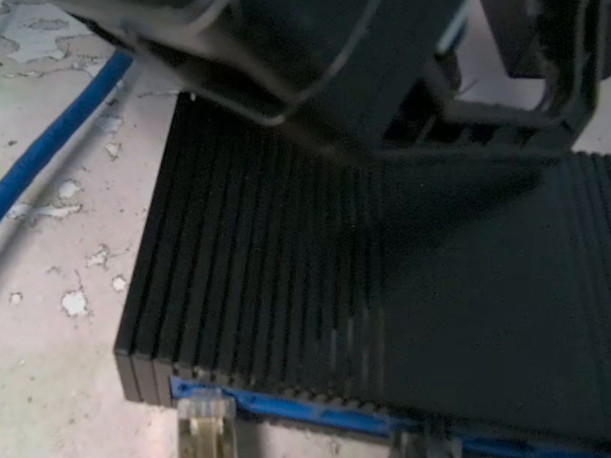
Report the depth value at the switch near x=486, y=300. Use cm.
I'd say 11.4 centimeters.
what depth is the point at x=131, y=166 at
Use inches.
Approximately 5.7 inches.
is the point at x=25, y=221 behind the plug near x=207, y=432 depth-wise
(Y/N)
Y.
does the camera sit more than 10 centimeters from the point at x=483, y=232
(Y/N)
Y.
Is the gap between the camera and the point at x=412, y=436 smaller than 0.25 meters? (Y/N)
Y.
